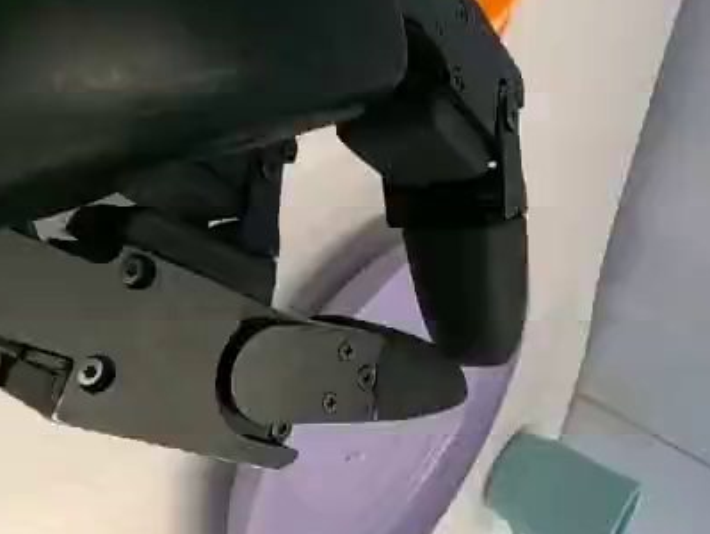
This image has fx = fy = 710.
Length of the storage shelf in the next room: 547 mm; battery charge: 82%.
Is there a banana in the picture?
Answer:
No, there isn't.
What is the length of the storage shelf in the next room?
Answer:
547 mm
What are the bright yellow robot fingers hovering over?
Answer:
The fingers are black, not yellow; they're over a purple, plate-like object.
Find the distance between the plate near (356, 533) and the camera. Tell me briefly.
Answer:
Along the camera's viewing axis, the plate near (356, 533) is 13.6in out.
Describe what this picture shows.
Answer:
A black robotic hand with visible screws reaches over a round purple dish on a pale surface, with a teal cup-like object at the lower right.
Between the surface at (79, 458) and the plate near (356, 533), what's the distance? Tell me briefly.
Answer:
The plate near (356, 533) lies at a distance from the surface at (79, 458) of about 6.9in.
